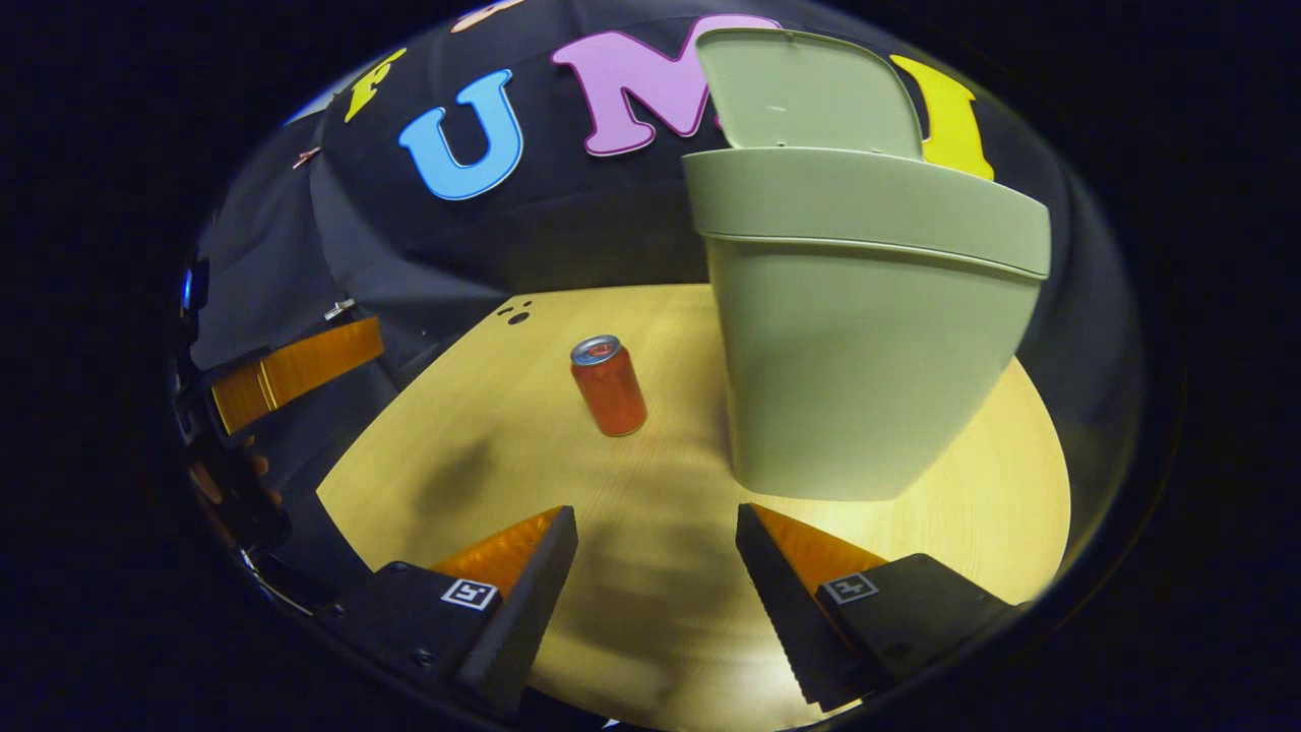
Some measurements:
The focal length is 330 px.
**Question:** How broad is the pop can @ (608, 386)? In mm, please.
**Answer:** 58 mm

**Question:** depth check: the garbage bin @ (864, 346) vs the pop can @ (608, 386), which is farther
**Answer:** the pop can

